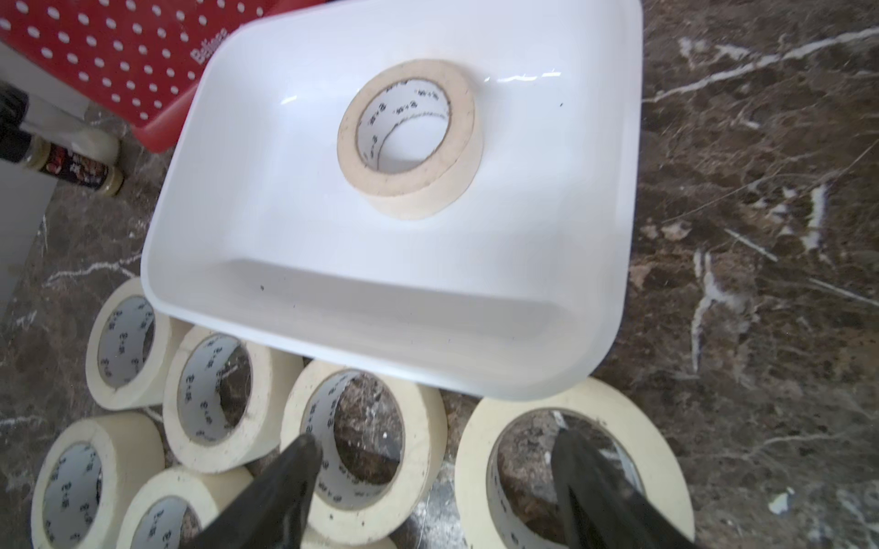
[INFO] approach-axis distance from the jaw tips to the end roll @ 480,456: 5.2 centimetres
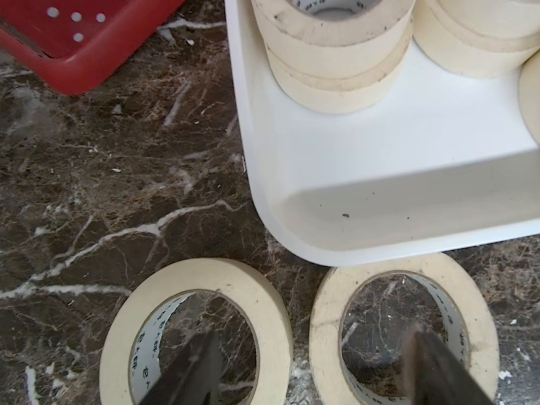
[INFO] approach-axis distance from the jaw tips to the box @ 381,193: 15.7 centimetres
